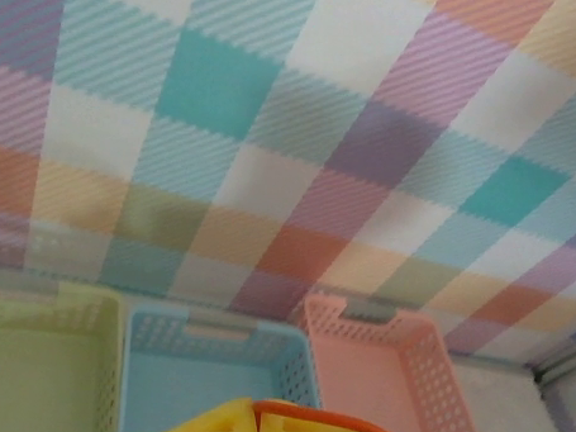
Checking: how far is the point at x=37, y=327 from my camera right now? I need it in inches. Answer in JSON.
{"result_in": 19.9}

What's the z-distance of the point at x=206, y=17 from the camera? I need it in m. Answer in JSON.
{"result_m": 0.388}

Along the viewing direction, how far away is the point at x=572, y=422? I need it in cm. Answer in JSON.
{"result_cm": 84.7}

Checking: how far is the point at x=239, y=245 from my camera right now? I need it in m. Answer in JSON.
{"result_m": 0.583}

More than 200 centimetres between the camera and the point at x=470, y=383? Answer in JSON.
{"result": false}

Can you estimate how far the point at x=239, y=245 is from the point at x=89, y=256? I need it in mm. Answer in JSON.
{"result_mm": 178}

